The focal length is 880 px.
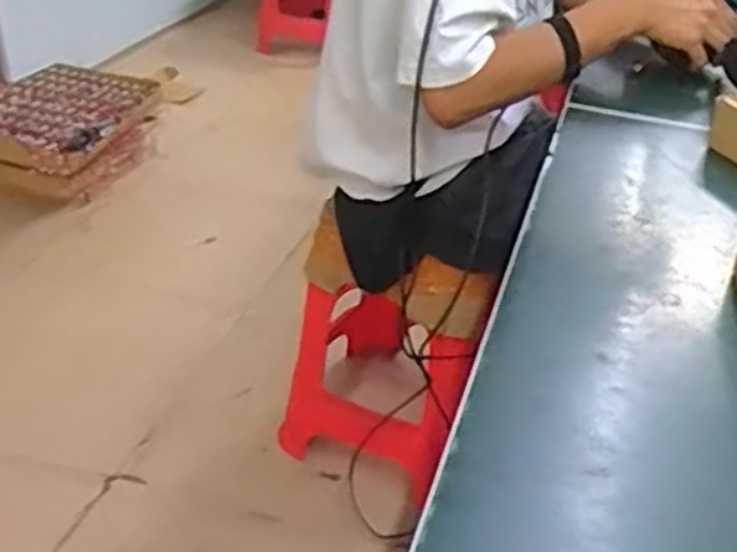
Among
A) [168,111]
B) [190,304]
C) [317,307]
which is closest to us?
[317,307]

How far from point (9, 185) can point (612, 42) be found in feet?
4.656

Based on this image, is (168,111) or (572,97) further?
(168,111)

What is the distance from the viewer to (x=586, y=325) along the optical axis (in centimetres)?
59.7

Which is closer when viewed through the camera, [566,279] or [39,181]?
[566,279]

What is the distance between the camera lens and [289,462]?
147.1 centimetres

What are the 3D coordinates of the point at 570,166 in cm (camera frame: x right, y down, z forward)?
(18.8, -10.2, 80.3)

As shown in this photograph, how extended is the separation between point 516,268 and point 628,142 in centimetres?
31.2

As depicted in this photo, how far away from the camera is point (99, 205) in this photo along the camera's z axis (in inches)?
82.13

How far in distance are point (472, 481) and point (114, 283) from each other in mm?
1526

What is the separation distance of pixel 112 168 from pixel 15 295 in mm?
402

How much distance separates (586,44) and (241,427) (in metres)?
0.895

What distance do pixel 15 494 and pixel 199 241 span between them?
0.788 metres

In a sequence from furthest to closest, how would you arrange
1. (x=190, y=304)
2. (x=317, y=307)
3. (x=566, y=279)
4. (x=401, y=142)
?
(x=190, y=304)
(x=317, y=307)
(x=401, y=142)
(x=566, y=279)

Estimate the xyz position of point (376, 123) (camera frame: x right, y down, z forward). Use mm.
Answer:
(12, -189, 1103)

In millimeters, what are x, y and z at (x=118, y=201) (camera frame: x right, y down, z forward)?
(-571, -170, 2112)

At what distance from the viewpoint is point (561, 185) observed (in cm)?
76.9

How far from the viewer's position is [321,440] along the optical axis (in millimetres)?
1459

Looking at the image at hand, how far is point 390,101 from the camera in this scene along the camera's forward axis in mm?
1069

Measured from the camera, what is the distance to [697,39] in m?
1.015

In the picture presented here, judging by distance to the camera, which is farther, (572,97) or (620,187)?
(572,97)

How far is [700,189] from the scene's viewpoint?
809 mm

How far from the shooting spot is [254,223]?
6.757 ft
